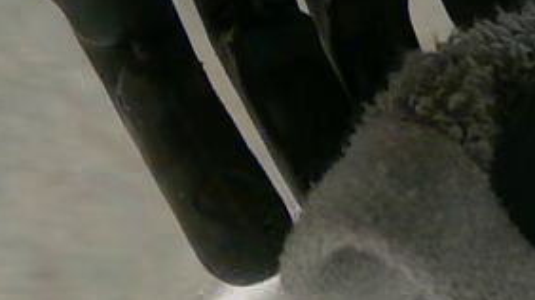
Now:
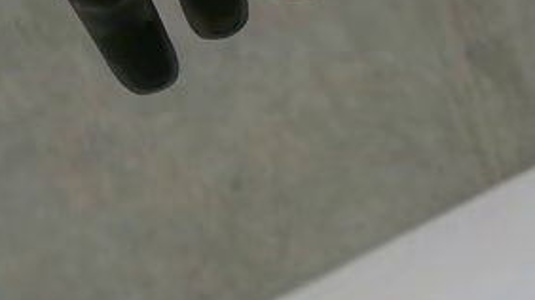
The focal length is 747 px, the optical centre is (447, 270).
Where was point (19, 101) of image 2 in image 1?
out of view
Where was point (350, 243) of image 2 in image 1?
[193, 294]
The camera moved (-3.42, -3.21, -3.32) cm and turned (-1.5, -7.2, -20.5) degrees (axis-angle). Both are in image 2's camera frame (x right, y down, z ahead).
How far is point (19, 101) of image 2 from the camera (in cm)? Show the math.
In image 1: out of view, so can't triangulate
Depth ≈ 52.0 cm
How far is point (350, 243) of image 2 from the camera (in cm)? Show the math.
In image 1: (193, 294)
Lens distortion: small
Without the rotation = (193, 294) rotated by (1.5, 7.2, 20.5) degrees = (303, 203)
Disparity in x = 303 - 350 = -47 px
Pixels from centre = 303 - 447 = -144 px
Depth = (focal length · move right - pixels from centre · move ahead) / disparity = (747 · (-3.42) - (-144) · (-3.32)) / (-47) = (-2554.74 - 478.08) / (-47) = -3032.82 / (-47) = 64.5 cm
